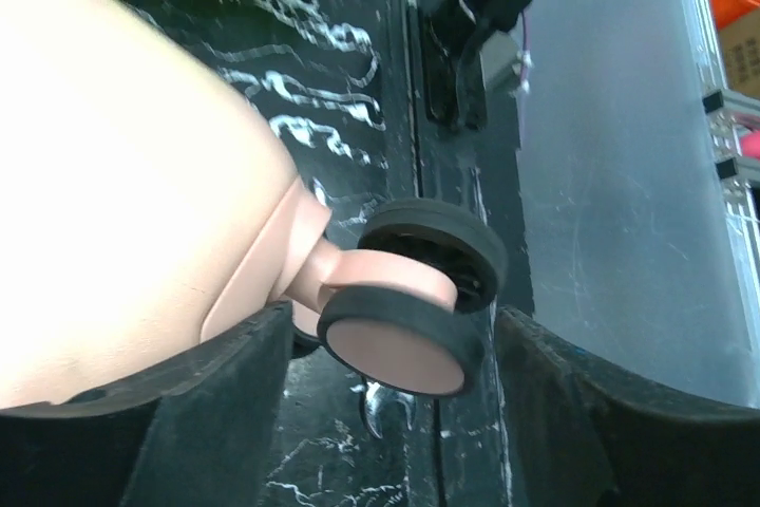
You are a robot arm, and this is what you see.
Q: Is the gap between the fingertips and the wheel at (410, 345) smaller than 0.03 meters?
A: Yep.
